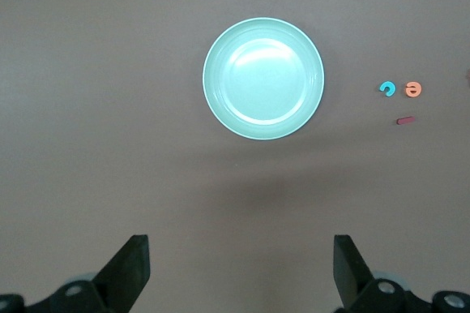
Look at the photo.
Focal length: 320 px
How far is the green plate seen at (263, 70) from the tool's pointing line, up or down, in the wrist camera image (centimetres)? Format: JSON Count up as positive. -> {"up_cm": 11.6}
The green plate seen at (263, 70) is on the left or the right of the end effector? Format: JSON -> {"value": "right"}
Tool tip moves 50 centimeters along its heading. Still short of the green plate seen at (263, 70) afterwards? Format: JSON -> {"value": false}
